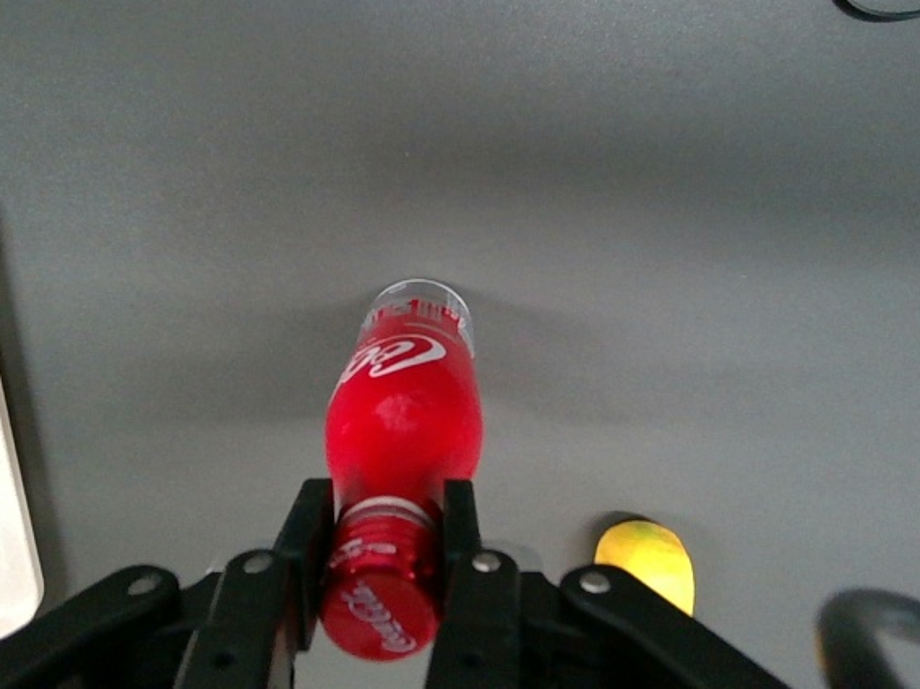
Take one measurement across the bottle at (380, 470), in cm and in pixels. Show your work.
Actual span ≈ 4.0 cm
Edge pixels: (329, 469), (475, 472)
Span in the image = √((475 − 329)² + (472 − 469)²) = 146 px
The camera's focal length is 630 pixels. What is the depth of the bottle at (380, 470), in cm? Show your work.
Distance = focal length × actual span / span in the image = 630 × 4.0 / 146 = 17.3 cm
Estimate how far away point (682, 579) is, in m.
0.29
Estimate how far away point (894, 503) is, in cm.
32.5
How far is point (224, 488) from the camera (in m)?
0.33
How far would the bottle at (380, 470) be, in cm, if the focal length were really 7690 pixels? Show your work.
Distance = focal length × actual span / span in the image = 7690 × 4.0 / 146 = 210.7 cm
